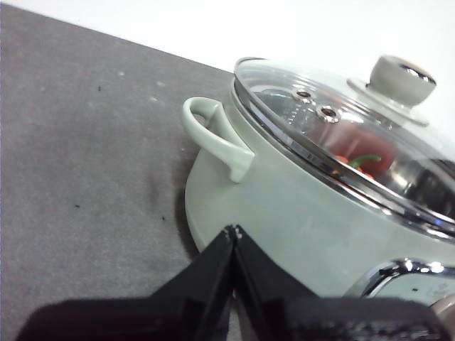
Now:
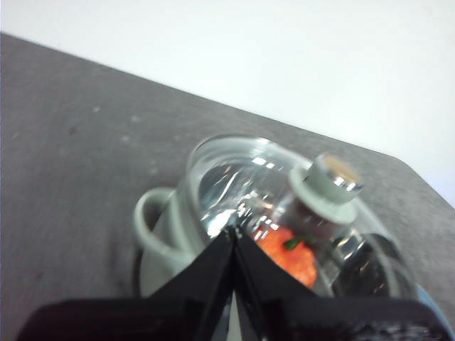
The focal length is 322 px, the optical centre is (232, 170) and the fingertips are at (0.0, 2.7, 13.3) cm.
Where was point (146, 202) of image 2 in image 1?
[192, 106]
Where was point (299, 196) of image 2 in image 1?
[365, 98]
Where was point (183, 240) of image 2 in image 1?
[241, 140]
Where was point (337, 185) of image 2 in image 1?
[411, 78]
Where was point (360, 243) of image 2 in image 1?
[423, 167]
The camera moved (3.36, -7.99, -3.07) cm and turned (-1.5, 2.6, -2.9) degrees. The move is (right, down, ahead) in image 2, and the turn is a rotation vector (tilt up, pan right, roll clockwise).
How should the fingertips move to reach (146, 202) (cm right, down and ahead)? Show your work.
In image 1: (192, 106)
Lens distortion: small
Without the rotation = (192, 106) rotated by (1.5, -2.6, 2.9) degrees = (180, 94)
Parallax in y = 94 - 202 = -108 px
Pixels from centre = 94 - 170 = -76 px
Depth = (focal length * move down - pixels from centre * move ahead) / parallax = (322 * (-7.99) - (-76) * (-3.07)) / (-108) = (-2572.78 - 233.32) / (-108) = -2806.1 / (-108) = 26.0 cm
Right of the camera = (x - centre x) * depth / focal length = (146 - 232) * 26.0 / 322 = -6.9 cm
Down from the camera = (y - centre y) * depth / focal length = (202 - 170) * 26.0 / 322 = 2.6 cm
From the fingertips = (right, down, depth) - fingertips = (-6.9, 2.6, 26.0) - (0.0, 2.7, 13.3) = (-6.9, -0.1, 12.7) cm
Would closing now pinch that exact spot? no
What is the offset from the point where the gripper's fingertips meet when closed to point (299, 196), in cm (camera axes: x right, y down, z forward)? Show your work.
In image 1: (365, 98)
Lens distortion: small
Without the rotation = (365, 98) rotated by (1.5, -2.6, 2.9) degrees = (353, 97)
Parallax in y = 97 - 196 = -99 px
Pixels from centre = 97 - 170 = -73 px
Depth = (focal length * move down - pixels from centre * move ahead) / parallax = (322 * (-7.99) - (-73) * (-3.07)) / (-99) = (-2572.78 - 224.11) / (-99) = -2796.89 / (-99) = 28.3 cm
Right of the camera = (x - centre x) * depth / focal length = (299 - 232) * 28.3 / 322 = 5.9 cm
Down from the camera = (y - centre y) * depth / focal length = (196 - 170) * 28.3 / 322 = 2.3 cm
From the fingertips = (right, down, depth) - fingertips = (5.9, 2.3, 28.3) - (0.0, 2.7, 13.3) = (5.9, -0.4, 15.0) cm
Would closing now pinch that exact spot? no
